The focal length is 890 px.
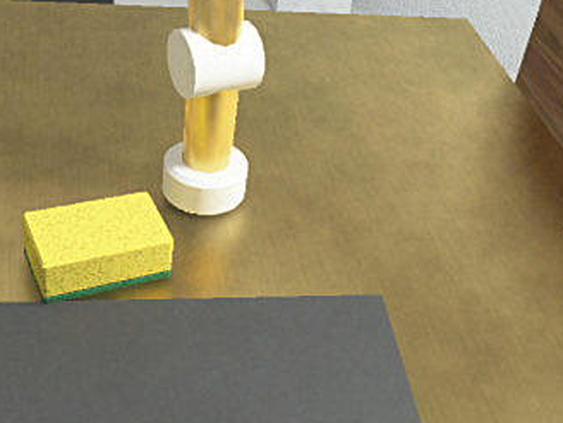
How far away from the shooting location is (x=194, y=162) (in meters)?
0.724

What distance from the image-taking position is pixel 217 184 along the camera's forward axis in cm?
72.3

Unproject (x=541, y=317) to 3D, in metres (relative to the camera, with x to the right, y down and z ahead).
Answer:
(0.207, 0.085, 0.695)

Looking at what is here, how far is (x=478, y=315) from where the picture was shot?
68.9 cm

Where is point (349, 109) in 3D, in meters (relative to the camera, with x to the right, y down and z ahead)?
(0.069, -0.104, 0.899)

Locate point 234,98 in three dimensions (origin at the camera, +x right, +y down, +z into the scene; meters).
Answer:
(-0.036, -0.087, 0.696)

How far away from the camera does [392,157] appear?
33.17 inches

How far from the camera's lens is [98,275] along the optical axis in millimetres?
649

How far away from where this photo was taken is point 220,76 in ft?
2.178

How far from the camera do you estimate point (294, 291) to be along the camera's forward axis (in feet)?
2.250

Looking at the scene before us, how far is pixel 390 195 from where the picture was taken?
79.6 cm

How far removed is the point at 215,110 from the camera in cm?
69.1
